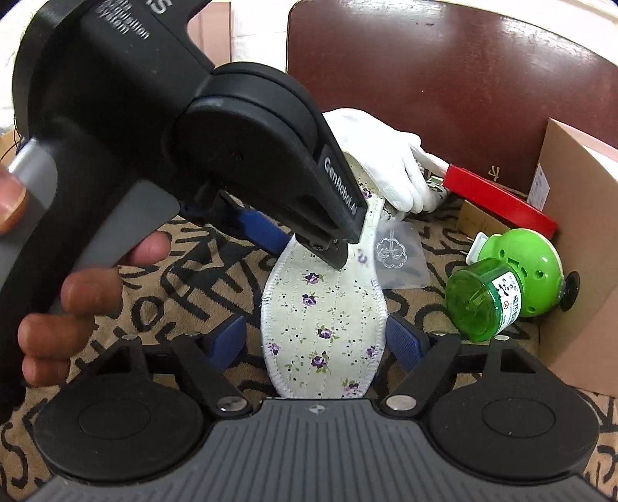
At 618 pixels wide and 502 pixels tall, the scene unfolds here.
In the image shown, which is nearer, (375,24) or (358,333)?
(358,333)

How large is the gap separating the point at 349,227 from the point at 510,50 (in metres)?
0.328

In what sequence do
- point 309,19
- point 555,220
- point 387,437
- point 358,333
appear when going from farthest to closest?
point 309,19, point 555,220, point 358,333, point 387,437

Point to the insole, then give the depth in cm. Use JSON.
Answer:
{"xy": [324, 320], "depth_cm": 13.2}

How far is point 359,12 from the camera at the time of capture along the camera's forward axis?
282 mm

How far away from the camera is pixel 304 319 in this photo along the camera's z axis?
13.2cm

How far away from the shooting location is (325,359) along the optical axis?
0.122 meters

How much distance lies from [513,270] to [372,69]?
31.1 centimetres

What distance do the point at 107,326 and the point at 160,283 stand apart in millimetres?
51

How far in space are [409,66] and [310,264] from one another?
0.300m

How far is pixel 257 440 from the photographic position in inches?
1.78

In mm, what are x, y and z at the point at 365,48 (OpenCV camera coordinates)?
(64, -265, 309)

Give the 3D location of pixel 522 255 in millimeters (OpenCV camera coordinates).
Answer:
(129, 3, 149)

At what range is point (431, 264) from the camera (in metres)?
0.208

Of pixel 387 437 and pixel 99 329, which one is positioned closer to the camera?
pixel 387 437

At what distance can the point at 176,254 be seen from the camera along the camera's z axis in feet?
0.687

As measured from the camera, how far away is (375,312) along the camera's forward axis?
134mm

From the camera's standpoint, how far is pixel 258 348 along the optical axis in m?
0.134
